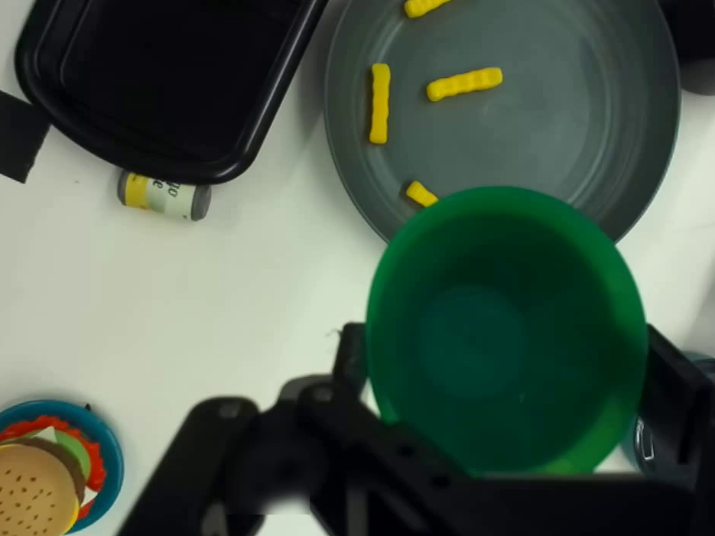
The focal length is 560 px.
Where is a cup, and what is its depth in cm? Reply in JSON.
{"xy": [506, 337], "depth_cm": 18.5}
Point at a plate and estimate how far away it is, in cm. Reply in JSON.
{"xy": [545, 130], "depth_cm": 41.6}
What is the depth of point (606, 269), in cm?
15.4
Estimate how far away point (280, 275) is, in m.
0.405
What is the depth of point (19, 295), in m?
0.379
